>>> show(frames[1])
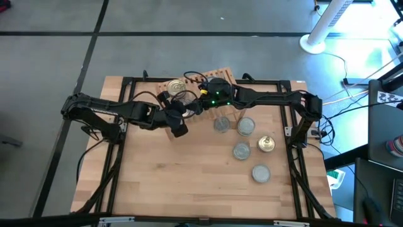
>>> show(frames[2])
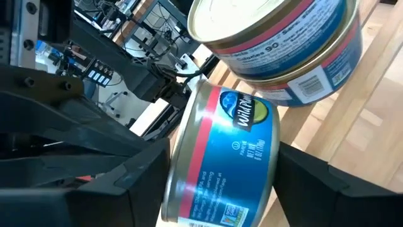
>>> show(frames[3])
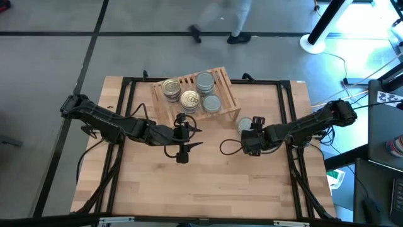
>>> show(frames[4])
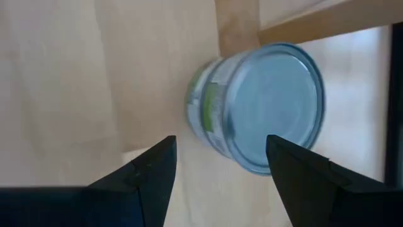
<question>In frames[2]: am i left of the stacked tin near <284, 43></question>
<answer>yep</answer>
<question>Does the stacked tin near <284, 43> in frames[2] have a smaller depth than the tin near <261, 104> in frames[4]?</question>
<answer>yep</answer>
